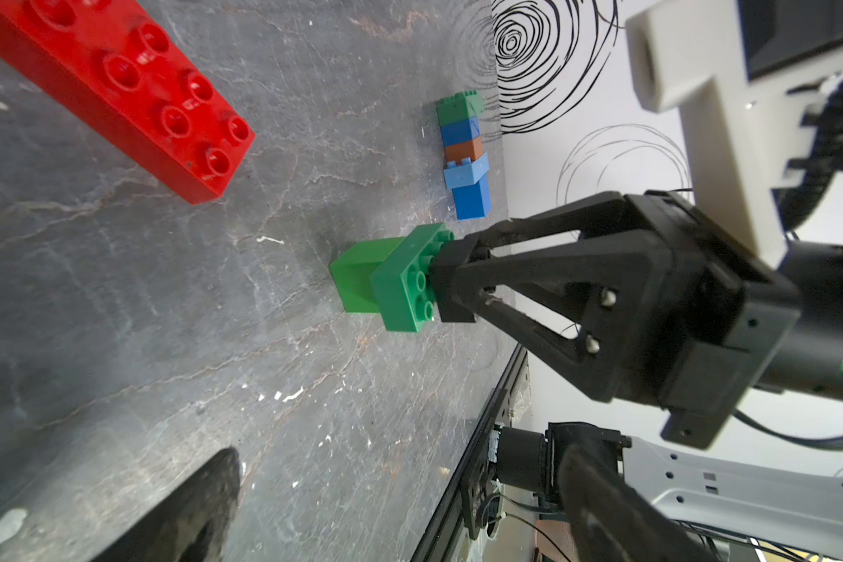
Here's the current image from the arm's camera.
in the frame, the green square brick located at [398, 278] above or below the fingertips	above
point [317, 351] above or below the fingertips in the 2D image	above
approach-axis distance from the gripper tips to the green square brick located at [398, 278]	8 centimetres
